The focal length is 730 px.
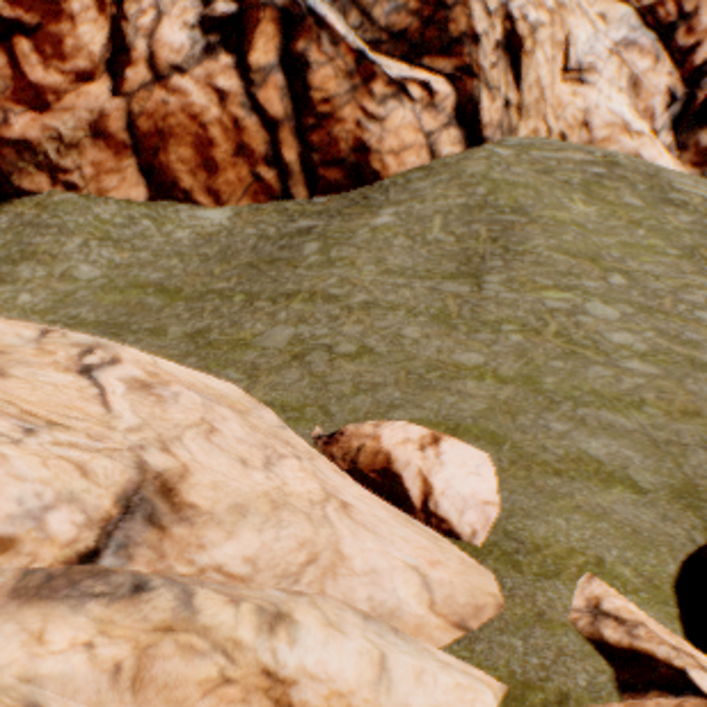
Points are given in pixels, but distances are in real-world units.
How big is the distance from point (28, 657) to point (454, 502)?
313 inches

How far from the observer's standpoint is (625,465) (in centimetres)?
1430

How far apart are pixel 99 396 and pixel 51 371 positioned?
1.14m

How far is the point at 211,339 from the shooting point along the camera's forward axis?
20398mm

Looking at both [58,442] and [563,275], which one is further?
[563,275]

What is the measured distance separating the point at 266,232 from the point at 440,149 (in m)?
10.9

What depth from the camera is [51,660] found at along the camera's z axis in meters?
5.81

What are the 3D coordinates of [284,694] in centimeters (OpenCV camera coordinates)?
(-62, 315, 642)

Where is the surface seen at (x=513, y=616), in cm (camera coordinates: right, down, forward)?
(211, 360, 1011)

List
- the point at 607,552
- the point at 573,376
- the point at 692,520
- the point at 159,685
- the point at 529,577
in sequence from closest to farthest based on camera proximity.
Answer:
1. the point at 159,685
2. the point at 529,577
3. the point at 607,552
4. the point at 692,520
5. the point at 573,376

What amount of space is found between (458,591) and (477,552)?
132 cm

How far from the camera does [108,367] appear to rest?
41.5 ft

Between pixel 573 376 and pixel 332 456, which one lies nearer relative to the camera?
pixel 332 456

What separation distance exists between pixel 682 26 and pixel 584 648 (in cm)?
5285

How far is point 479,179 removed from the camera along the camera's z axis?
3226cm

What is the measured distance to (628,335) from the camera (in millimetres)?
20329

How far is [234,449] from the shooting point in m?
11.4

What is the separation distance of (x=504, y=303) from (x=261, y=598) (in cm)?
1598

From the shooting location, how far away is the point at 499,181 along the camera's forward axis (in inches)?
1262

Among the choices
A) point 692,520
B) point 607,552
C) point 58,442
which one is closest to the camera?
point 58,442

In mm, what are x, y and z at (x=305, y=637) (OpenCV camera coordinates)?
(-462, 2736, 6794)

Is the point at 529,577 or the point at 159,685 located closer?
the point at 159,685

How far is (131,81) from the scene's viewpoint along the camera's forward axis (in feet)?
105
